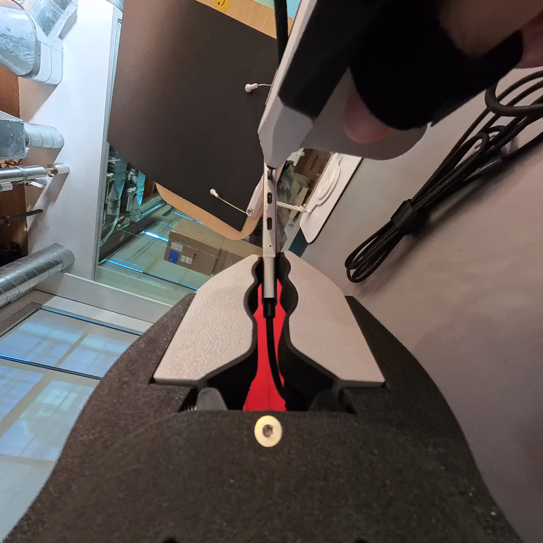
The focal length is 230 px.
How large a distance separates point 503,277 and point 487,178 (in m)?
0.084

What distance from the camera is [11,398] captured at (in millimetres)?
2153

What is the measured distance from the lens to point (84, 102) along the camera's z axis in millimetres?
2214

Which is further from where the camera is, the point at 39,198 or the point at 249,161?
the point at 39,198

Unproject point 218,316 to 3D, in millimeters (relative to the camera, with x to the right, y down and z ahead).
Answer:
(-20, 16, 84)

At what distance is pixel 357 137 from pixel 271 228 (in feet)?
0.200

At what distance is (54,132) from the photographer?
88.95 inches

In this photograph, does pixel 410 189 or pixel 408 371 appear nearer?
pixel 408 371

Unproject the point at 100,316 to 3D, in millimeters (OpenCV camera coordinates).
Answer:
(-2341, 618, 3120)

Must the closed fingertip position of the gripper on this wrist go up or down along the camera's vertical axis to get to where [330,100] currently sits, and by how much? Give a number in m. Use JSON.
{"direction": "up", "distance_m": 0.049}

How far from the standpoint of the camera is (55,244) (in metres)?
2.858

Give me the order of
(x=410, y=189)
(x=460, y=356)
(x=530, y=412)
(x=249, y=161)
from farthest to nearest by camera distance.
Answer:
(x=249, y=161) > (x=410, y=189) > (x=460, y=356) > (x=530, y=412)

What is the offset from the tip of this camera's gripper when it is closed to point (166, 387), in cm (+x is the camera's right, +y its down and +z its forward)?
(-2.7, 4.0, -8.3)

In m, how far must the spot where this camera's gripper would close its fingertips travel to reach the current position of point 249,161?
0.312

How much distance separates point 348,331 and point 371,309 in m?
0.179

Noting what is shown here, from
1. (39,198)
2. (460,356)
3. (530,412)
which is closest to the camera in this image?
(530,412)

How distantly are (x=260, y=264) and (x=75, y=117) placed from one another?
3.278 m

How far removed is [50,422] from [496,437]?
3.245 metres

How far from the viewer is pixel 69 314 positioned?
3.013 metres

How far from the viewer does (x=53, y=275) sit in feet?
9.065

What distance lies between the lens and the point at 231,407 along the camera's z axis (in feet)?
0.565

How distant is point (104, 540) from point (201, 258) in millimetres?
3466

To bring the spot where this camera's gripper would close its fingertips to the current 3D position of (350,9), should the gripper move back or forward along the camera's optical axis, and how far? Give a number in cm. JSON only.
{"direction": "back", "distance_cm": 9.8}

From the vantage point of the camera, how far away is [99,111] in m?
2.253

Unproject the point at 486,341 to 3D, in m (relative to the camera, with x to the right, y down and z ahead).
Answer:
(0.130, 0.042, 0.138)

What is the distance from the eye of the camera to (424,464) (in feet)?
0.147

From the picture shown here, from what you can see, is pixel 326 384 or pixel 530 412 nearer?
pixel 326 384
